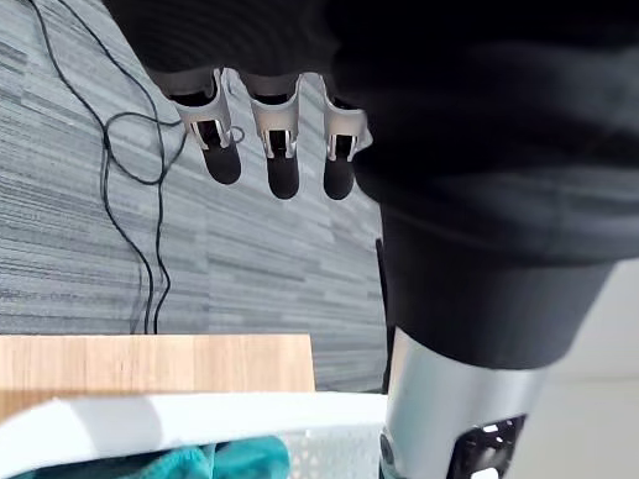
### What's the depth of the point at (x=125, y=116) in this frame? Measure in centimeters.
76 centimetres

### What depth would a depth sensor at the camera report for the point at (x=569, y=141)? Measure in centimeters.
4 centimetres

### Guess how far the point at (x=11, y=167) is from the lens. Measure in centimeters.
59 centimetres

